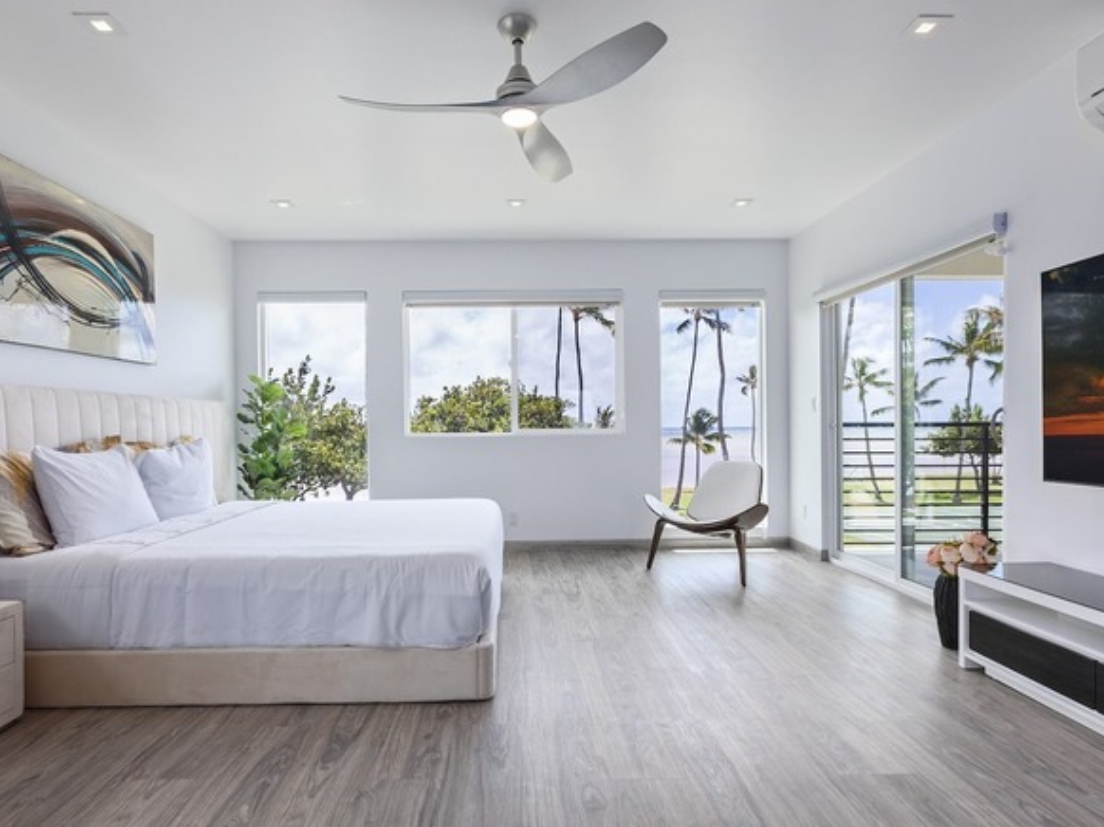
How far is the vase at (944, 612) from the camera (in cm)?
315.4
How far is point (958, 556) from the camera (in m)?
3.080
